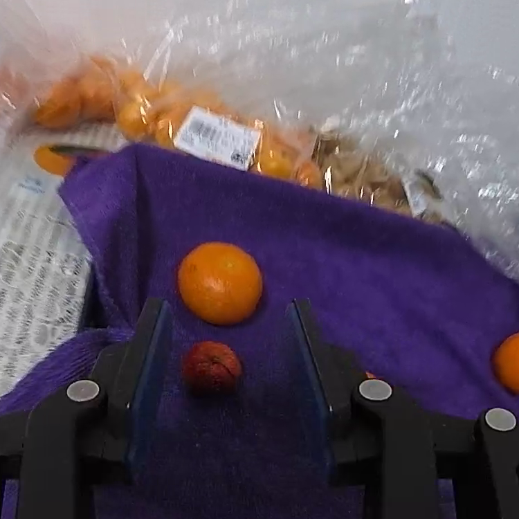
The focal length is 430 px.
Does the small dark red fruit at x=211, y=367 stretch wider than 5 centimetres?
Nope.

